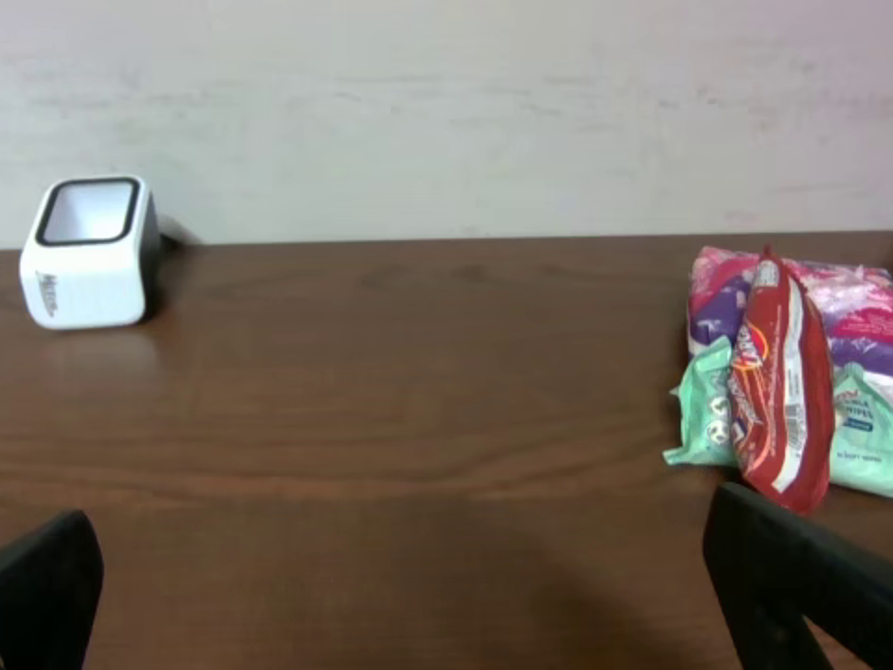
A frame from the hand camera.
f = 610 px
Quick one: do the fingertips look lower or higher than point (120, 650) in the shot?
Higher.

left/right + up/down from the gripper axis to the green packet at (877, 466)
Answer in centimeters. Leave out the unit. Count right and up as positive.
24.9, -11.7

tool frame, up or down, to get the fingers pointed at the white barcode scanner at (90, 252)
down

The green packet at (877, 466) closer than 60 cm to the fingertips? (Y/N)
Y.

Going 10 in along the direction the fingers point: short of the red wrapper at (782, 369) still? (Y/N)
N.

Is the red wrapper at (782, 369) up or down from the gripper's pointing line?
down

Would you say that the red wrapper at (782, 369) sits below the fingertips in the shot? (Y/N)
N.

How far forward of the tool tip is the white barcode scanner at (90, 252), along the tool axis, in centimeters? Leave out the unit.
35.5

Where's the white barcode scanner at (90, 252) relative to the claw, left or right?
left

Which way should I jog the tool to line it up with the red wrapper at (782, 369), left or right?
right

